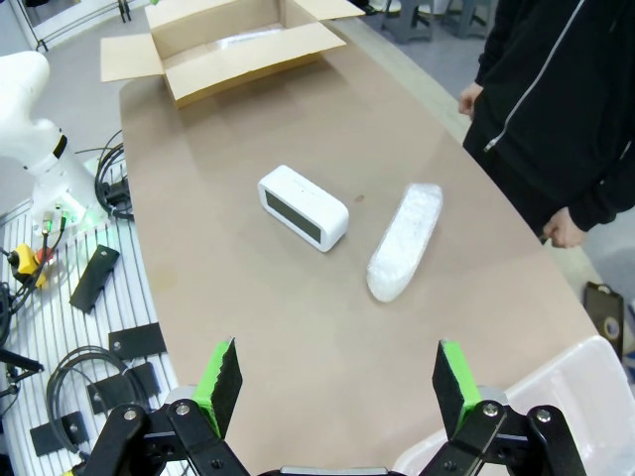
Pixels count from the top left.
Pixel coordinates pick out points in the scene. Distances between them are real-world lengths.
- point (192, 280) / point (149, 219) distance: 148 millimeters
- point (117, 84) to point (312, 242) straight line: 2616 millimeters
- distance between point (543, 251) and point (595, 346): 213 millimeters
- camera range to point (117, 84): 2262 millimeters
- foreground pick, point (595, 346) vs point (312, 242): point (595, 346)
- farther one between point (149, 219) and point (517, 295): point (149, 219)
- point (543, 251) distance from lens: 518 millimeters
